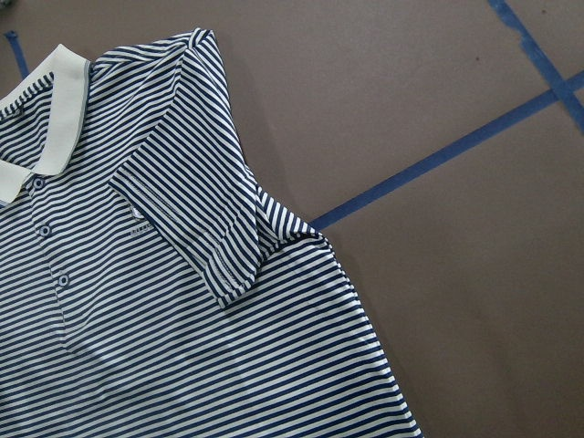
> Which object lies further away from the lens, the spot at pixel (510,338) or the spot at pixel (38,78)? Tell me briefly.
It would be the spot at pixel (38,78).
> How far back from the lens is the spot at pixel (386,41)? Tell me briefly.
Close to 33.6 cm.
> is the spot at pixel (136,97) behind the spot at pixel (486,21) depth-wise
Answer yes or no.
Yes.
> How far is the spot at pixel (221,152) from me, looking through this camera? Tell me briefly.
Looks like 34.2 cm.
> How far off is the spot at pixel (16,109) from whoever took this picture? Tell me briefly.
42.1 cm or so.
